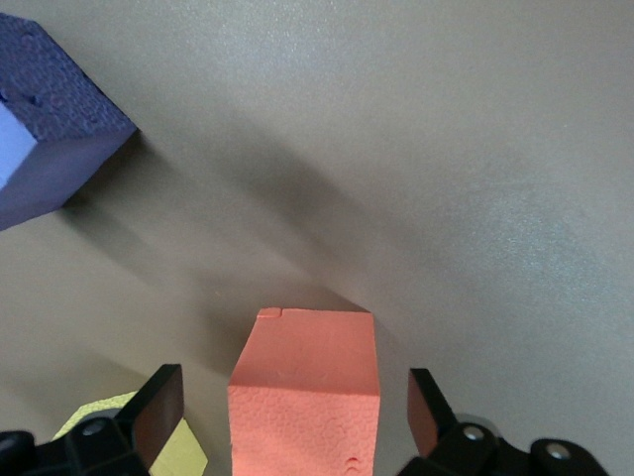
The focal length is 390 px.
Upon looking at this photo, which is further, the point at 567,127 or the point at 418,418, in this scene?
the point at 567,127

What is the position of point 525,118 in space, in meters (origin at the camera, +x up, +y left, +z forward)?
(0.054, -0.090, 0.166)

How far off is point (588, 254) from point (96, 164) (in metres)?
0.238

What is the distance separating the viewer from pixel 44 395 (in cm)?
23.4

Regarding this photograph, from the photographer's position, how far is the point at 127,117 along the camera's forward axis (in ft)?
0.571

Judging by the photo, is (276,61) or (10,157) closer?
(10,157)

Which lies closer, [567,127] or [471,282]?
[567,127]

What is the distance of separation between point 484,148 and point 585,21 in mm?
60

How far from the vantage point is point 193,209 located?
0.188m

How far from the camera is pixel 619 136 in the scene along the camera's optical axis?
167 mm

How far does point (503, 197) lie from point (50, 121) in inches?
7.31

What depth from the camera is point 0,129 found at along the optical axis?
0.120m

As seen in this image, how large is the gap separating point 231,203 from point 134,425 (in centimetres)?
10.4

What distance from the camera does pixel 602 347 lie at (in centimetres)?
20.3

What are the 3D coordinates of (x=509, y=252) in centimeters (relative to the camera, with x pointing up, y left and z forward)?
(-0.5, -9.3, 18.7)

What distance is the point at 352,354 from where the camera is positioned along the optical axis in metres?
0.171

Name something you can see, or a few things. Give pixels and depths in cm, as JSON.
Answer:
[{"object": "dark purple block", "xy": [51, 148], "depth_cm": 12.9}, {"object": "loose orange block", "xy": [304, 392], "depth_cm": 14.7}]

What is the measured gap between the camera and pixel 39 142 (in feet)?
0.396
